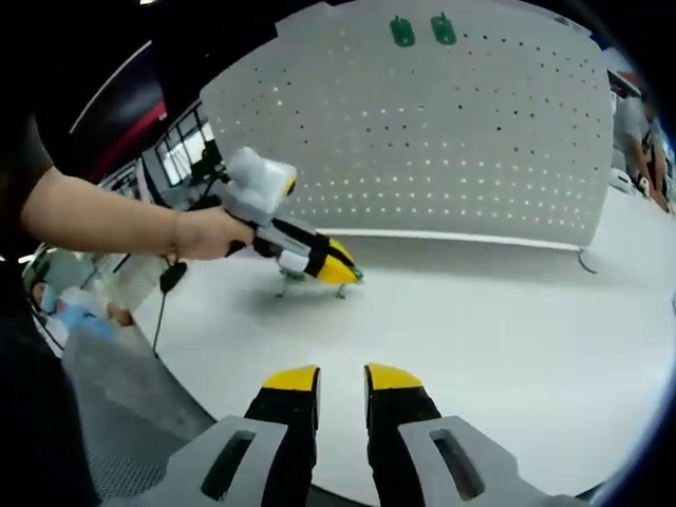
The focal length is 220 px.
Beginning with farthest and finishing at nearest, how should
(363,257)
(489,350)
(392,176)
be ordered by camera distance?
(363,257) > (392,176) > (489,350)

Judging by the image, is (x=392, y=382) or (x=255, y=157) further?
(x=255, y=157)

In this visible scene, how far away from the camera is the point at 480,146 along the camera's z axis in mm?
222

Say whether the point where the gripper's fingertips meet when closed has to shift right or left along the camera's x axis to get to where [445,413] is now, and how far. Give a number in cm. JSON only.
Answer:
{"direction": "right", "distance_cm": 8.0}

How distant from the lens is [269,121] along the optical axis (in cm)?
30.8

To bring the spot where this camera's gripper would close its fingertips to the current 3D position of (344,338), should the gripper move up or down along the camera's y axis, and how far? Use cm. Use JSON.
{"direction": "down", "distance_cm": 3.2}

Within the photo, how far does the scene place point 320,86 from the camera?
0.244 m

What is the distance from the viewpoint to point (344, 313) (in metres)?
0.271

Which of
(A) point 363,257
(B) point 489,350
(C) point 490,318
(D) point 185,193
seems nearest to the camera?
(B) point 489,350

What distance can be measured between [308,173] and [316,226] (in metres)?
0.110

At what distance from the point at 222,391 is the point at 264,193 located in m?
0.236

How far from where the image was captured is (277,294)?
0.327 meters

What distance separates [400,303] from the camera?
0.858 ft

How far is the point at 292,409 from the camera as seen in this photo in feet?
0.225

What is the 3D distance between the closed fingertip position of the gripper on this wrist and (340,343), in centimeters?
11.7

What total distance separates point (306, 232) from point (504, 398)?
296 mm

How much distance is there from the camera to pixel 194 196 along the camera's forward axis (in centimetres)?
250.3

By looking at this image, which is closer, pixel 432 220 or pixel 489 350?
pixel 489 350

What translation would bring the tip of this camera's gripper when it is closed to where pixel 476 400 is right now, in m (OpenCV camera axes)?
(0.112, 0.072, 0.019)

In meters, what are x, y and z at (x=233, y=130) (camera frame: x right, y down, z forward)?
(-0.207, -0.251, 0.340)

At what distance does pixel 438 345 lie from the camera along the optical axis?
0.205m

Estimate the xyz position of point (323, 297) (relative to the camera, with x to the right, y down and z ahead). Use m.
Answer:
(-0.025, 0.049, 0.301)

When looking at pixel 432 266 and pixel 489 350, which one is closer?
pixel 489 350

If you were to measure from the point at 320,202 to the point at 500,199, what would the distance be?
29.6 cm

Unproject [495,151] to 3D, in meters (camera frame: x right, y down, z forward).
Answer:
(0.201, -0.144, 0.216)

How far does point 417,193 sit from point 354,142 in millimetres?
120

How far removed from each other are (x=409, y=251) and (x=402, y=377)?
266 millimetres
